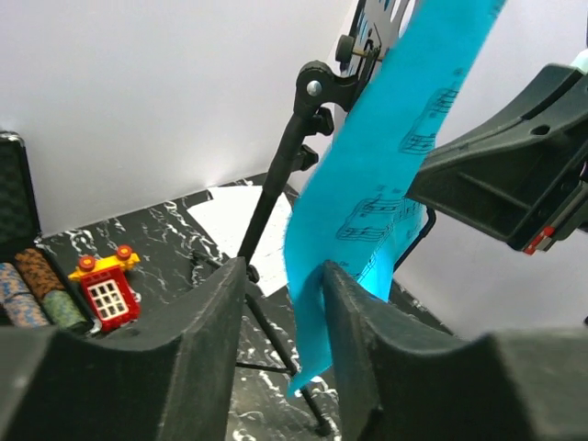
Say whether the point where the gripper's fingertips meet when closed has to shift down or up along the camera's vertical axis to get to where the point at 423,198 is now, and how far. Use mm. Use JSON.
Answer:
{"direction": "up", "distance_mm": 32}

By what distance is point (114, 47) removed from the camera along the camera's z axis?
21.90 inches

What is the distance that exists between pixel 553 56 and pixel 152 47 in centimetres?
68.0

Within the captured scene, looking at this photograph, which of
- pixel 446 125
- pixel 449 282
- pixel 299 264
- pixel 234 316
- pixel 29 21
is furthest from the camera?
pixel 449 282

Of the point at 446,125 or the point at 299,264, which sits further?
the point at 446,125

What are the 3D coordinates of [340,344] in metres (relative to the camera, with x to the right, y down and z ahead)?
(0.015, 0.035, 0.103)

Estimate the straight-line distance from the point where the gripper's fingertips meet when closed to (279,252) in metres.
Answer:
0.73

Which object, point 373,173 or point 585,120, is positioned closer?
point 373,173

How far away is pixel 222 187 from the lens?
984 mm

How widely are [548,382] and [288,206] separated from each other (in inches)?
39.24

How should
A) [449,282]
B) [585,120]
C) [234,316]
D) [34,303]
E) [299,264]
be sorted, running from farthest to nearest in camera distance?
[449,282], [34,303], [585,120], [299,264], [234,316]

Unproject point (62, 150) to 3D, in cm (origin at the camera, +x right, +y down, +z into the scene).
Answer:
(-38.4, -12.5, 60.7)

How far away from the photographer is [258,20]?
2.347ft

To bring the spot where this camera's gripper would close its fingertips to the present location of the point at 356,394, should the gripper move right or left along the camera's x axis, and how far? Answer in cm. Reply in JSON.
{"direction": "right", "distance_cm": 1.7}

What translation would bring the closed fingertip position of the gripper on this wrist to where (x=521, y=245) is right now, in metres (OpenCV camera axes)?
(0.140, -0.005, 0.061)

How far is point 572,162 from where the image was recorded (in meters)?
0.19

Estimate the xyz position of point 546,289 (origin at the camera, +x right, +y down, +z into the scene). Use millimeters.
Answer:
(543, 139, 746)

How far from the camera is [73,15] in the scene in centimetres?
48.8

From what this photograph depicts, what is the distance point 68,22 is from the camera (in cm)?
49.0

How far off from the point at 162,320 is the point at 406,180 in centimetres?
9.9

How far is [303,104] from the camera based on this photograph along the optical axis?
0.31 metres

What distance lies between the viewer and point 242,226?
90.4 cm

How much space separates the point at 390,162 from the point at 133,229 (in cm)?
75.1

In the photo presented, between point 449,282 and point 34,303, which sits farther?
point 449,282

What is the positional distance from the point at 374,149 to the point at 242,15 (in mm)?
676

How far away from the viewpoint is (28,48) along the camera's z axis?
478 mm

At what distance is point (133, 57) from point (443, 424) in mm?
678
